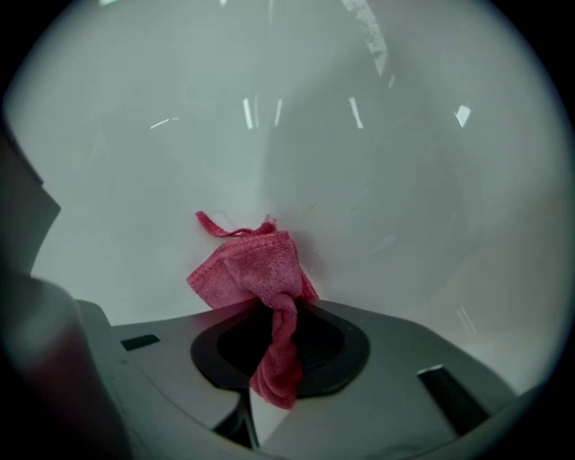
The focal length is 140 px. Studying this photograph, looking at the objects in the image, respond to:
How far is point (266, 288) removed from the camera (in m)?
0.094

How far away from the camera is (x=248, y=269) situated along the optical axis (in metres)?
0.097

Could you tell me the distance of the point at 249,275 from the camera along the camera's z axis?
9.6 cm

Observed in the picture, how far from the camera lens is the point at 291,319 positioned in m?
0.090

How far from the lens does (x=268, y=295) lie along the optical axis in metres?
0.093

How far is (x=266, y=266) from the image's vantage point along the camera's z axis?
0.318ft

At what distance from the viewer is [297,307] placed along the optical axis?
0.091 metres
